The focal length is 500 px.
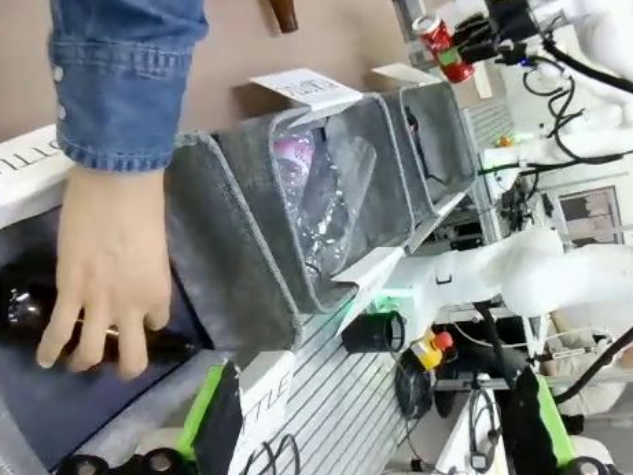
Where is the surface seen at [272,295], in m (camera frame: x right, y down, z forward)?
(-0.039, 0.052, 0.439)

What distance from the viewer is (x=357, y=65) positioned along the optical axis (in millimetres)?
863

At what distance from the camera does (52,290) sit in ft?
1.09

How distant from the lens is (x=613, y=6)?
608mm

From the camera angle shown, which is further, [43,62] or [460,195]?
[460,195]

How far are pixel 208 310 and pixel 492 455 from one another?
980mm

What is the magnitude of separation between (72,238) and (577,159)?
182.1 centimetres

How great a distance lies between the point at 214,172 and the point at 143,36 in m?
0.19

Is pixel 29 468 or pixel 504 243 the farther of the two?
pixel 504 243

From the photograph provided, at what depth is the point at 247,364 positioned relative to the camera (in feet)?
1.47

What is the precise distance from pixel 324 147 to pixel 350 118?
0.06 meters

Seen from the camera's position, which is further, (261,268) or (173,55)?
(261,268)

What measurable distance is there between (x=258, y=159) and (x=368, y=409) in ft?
2.02

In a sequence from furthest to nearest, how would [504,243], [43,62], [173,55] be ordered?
[504,243] → [43,62] → [173,55]

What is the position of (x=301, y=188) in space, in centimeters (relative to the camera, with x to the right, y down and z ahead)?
(-1.7, -5.6, 56.9)

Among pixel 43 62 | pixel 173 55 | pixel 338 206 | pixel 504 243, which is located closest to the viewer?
pixel 173 55

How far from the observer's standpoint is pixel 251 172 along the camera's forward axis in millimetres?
482

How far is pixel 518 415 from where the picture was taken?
0.12 m

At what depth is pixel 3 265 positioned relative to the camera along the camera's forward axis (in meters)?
0.32

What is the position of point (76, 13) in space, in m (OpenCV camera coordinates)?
(-0.127, -0.120, 0.226)

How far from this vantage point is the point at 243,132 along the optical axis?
0.49m

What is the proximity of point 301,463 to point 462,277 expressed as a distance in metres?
0.45

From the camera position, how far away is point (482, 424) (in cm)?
113.0
